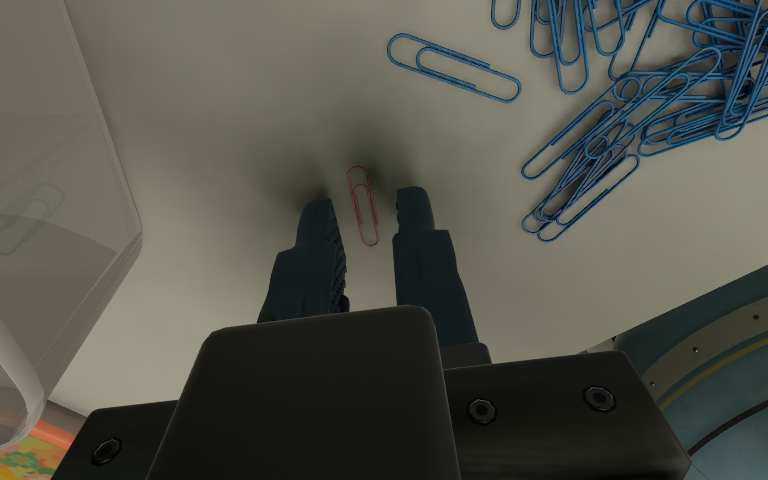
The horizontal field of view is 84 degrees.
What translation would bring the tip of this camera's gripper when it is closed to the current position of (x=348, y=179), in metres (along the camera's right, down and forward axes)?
(-0.008, -0.017, 0.003)

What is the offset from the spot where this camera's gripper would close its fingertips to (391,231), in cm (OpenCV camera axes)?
(0.8, 0.2, 1.9)

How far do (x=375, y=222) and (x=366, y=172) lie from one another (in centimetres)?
2.3

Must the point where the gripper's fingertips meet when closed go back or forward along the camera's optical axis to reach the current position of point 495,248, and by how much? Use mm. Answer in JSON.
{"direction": "forward", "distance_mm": 25}

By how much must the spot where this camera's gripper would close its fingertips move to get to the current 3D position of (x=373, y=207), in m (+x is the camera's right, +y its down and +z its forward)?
(0.001, -0.007, 0.011)

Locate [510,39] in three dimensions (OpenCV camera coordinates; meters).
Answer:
(0.040, -0.064, 0.135)

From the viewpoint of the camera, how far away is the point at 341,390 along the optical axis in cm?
4.7

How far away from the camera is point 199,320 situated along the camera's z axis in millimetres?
204

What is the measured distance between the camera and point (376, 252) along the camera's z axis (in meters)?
0.183

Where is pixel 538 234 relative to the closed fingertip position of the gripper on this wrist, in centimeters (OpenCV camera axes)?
(7.0, 0.3, 2.0)

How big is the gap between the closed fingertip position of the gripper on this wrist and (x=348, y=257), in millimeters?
31

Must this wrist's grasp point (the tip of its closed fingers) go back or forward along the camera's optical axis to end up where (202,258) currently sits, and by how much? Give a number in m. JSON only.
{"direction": "forward", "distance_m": 0.024}

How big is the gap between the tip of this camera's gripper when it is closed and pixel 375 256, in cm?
2.9

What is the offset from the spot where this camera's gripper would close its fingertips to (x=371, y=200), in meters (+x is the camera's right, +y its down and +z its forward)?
(0.000, -0.010, 0.009)

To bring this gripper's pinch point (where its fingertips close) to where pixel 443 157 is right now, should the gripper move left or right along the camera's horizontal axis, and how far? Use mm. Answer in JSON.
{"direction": "right", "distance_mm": 27}

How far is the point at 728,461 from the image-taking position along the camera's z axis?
55.5cm

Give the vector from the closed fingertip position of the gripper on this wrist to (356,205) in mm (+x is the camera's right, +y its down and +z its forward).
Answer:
(-6, -8, 10)

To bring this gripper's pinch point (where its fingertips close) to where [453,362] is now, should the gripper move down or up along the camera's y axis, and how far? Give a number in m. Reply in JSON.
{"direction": "down", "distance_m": 0.030}
